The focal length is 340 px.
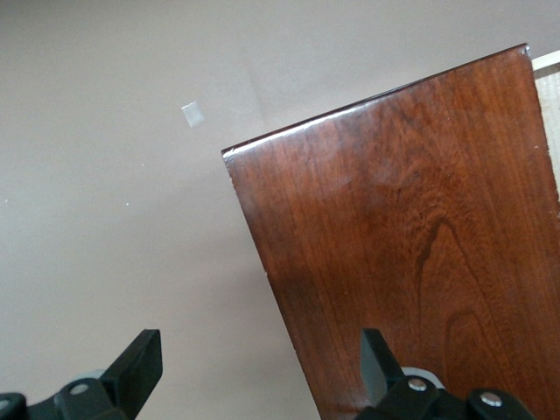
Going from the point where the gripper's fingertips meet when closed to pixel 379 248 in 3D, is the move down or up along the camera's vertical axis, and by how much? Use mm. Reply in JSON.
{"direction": "up", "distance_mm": 32}

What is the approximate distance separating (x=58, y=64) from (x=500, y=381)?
2.135 ft

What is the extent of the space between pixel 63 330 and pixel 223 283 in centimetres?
27.5

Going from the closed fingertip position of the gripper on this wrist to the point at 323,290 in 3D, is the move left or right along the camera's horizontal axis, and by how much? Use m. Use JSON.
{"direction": "right", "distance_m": 0.046}

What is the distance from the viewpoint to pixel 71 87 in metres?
0.474

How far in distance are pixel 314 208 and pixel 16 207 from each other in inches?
18.96

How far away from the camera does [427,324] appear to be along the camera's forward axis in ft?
0.993

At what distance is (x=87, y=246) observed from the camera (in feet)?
1.690

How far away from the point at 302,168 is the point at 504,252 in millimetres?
189

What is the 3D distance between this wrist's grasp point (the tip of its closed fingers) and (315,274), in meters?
0.138

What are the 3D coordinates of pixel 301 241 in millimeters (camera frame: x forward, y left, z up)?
(291, -16, -24)

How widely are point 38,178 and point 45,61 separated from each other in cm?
16.5

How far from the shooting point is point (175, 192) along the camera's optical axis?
49.8cm

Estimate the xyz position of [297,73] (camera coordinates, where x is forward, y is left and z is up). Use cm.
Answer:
(46.5, -2.1, 19.2)

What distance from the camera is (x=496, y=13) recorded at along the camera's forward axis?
0.445 m

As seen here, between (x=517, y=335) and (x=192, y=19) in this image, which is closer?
(x=517, y=335)

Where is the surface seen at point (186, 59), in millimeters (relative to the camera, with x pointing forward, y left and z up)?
(464, 132, 213)

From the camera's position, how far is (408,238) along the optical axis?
0.947 feet

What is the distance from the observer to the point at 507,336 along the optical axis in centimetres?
30.4

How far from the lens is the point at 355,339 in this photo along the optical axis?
0.306m

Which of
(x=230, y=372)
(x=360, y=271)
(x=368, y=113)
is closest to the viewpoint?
(x=368, y=113)

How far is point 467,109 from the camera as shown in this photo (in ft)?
0.883

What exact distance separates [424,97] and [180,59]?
34.2 cm

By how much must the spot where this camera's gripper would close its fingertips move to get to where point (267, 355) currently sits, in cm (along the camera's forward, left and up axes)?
(37.7, 1.4, -16.5)

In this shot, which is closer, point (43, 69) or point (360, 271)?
point (360, 271)

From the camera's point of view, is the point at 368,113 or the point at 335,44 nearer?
the point at 368,113

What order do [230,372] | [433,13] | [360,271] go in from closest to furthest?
[360,271] < [433,13] < [230,372]
